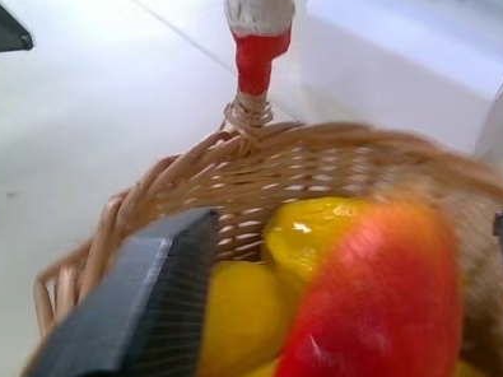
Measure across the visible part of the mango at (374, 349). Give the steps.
True span ~ 4.9 cm
Edges: (295, 323), (452, 375)
Apparent span = sqrt((452 - 295)**2 + (375 - 323)**2) = 165 px
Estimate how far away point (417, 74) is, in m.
0.341
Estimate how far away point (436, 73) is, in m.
0.333
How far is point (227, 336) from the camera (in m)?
0.199
